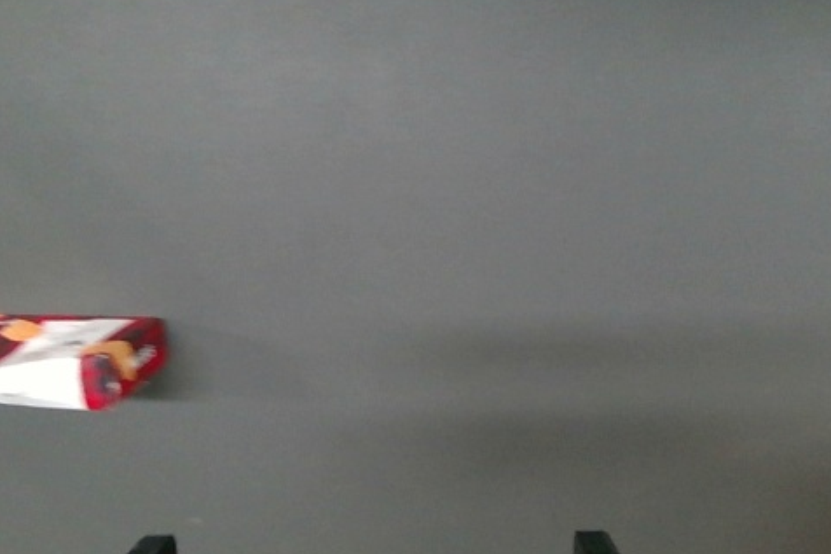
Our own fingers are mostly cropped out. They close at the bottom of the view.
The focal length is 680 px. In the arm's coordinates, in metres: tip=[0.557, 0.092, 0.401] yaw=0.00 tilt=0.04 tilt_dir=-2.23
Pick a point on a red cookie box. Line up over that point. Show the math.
Red cookie box: pixel (6, 360)
Where the gripper would land: (413, 291)
Offset right in the picture: about -0.296 m
Offset up in the picture: about -0.038 m
Picture right, in the arm's axes = (cos(yaw), sin(yaw)) = (cos(0.00), sin(0.00)) = (1.000, 0.000)
Picture up, in the arm's axes = (-sin(yaw), cos(yaw)) = (0.000, 1.000)
Move = offset right * picture right + offset up * picture up = -0.296 * (1.000, 0.000) + (-0.038) * (0.000, 1.000) = (-0.296, -0.038) m
Goal = tip + move = (0.557, 0.092) + (-0.296, -0.038) = (0.261, 0.054) m
Distance to move = sqrt((-0.296)^2 + (-0.038)^2) = 0.298 m
Lined up to begin with (within 0.02 m)? 0.298 >= 0.02, so no
